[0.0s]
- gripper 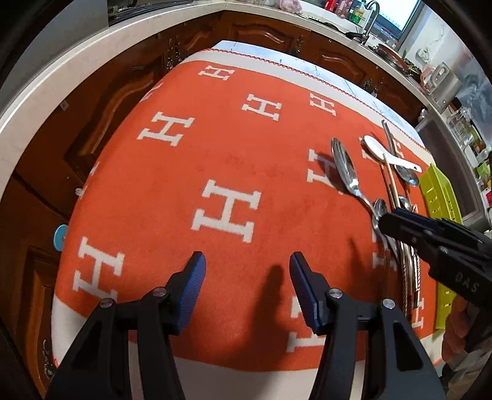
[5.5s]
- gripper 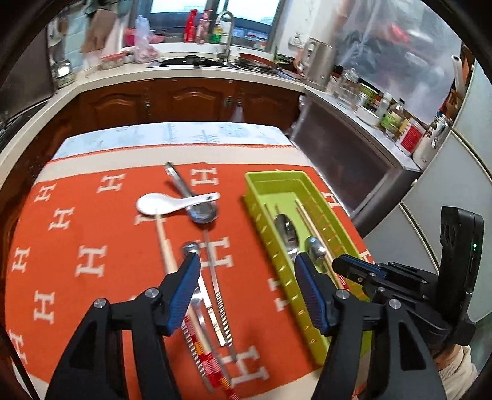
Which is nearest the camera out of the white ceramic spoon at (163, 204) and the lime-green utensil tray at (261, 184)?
white ceramic spoon
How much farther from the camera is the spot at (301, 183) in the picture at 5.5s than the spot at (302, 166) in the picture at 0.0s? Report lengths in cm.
15.1
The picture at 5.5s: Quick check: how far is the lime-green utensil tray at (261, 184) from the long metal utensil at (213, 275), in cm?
16.7
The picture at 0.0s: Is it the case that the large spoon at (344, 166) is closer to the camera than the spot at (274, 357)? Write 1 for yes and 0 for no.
0
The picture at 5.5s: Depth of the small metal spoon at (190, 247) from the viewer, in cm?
23.3
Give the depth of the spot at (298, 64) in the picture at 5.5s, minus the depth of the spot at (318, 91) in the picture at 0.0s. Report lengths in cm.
61.9
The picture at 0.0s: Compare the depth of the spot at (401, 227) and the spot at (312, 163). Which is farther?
spot at (312, 163)
